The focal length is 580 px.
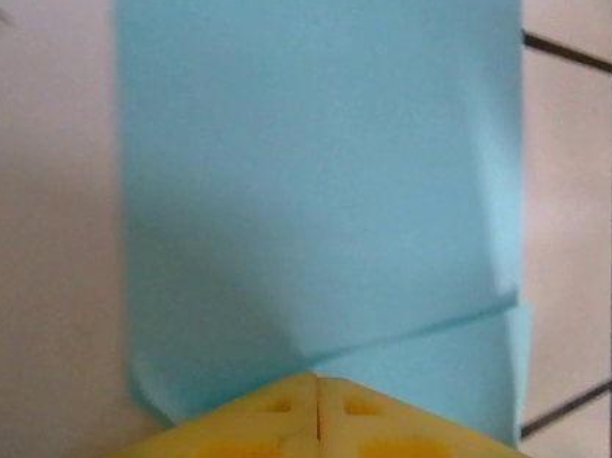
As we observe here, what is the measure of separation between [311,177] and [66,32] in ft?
0.146

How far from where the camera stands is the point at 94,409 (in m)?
0.076

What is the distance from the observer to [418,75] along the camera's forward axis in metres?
0.115

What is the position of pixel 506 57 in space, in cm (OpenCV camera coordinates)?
(4.8, -4.1, 13.7)

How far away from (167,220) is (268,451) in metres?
0.033

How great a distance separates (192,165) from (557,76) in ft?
0.377

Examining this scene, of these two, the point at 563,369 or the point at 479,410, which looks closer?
the point at 479,410

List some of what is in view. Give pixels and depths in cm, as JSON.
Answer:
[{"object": "paper", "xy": [320, 108], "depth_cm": 9.8}]

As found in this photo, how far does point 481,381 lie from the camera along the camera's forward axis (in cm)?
13.6

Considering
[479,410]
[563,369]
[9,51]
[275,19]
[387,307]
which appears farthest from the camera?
[563,369]

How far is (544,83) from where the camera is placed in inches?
5.90

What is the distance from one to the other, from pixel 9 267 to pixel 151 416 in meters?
0.029

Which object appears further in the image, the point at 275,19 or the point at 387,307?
the point at 387,307

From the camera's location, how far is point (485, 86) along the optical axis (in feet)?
0.432

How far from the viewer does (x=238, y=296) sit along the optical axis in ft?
0.294

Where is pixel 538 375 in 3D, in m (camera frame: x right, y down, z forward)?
(0.061, 0.039, 0.154)

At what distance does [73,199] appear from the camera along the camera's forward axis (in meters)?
0.072

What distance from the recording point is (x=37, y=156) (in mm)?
69
